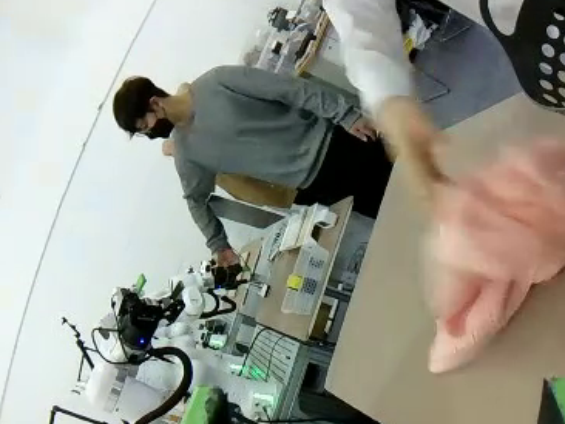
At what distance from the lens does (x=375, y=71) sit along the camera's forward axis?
0.796 meters

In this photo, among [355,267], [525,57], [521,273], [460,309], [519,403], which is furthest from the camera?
[355,267]

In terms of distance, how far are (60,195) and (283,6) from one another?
245.8 cm

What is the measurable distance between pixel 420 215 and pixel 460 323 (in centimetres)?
40.1

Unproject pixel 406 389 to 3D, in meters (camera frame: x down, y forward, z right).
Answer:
(0.292, 0.867, 0.200)

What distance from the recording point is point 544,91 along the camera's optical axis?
0.445 metres

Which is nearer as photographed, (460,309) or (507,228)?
(507,228)

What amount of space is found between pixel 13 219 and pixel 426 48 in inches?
142.30

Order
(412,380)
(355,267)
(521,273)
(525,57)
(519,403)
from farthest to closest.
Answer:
(355,267) > (412,380) > (521,273) > (519,403) > (525,57)

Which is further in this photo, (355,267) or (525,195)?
(355,267)

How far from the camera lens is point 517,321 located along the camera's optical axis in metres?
0.654

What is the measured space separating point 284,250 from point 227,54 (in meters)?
2.572

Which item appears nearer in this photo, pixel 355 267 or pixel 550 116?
pixel 550 116

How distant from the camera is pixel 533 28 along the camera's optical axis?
1.539 ft

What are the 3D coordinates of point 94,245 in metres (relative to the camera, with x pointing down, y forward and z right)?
(0.258, 4.369, -1.532)

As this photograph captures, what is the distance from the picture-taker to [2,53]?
4.178m

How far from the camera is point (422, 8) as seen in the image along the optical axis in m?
3.773

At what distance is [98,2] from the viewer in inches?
174.03

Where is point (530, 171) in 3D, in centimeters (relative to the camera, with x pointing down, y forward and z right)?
(-5.1, 62.0, 29.4)

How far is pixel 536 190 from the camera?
1.999ft

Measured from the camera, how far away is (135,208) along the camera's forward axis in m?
4.452

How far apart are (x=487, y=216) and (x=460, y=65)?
314.5cm

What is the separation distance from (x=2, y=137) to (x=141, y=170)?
1.226 m
